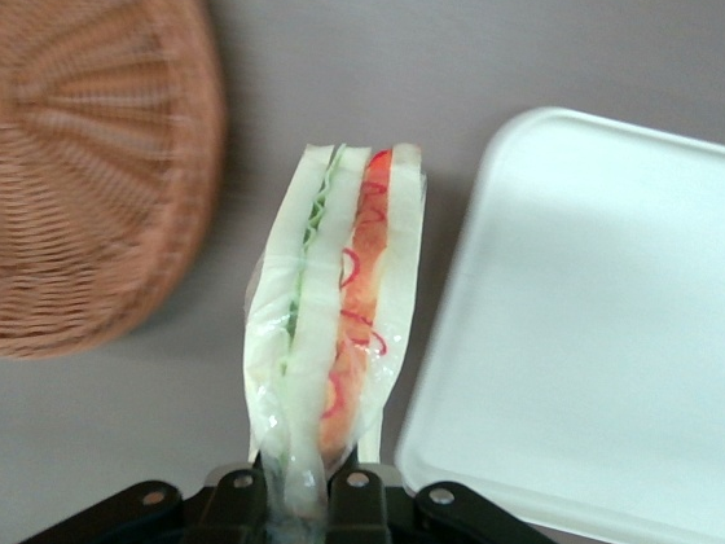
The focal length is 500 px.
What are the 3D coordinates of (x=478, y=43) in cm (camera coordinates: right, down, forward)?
(6.1, -12.0, 26.5)

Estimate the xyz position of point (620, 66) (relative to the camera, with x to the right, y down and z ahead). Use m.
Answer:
(0.133, -0.106, 0.262)

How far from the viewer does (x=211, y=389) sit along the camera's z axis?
354mm

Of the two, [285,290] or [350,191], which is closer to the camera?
[285,290]

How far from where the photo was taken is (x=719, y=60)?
25.7cm

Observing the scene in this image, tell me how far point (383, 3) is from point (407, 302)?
195 millimetres

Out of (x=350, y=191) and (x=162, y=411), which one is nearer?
(x=350, y=191)

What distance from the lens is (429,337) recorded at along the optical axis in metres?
0.32

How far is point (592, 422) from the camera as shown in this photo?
0.33 metres

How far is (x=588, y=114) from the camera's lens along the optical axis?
27.1 cm

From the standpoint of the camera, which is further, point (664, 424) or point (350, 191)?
point (664, 424)

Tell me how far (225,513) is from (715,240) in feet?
0.98

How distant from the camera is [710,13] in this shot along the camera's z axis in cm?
25.1

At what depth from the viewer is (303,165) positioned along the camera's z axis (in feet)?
0.55

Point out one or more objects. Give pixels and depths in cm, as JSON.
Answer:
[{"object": "cream tray", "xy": [596, 338], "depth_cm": 31.2}, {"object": "sandwich", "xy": [330, 338], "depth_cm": 12.7}, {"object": "reddish-brown wicker basket", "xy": [53, 157], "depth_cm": 29.3}]

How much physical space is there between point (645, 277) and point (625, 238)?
0.03 meters

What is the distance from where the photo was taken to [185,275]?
0.32m

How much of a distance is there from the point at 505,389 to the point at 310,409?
0.24m
